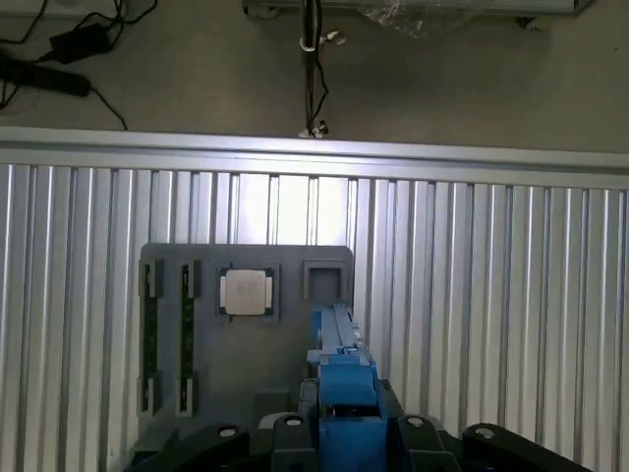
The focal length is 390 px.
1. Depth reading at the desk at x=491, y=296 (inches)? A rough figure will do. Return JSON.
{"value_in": 15}
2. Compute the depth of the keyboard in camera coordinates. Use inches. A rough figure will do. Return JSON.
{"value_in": null}
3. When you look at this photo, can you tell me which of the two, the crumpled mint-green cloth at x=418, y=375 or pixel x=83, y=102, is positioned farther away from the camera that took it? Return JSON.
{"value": null}
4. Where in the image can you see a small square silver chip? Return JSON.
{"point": [247, 291]}
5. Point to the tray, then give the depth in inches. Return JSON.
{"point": [168, 266], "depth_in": 15}
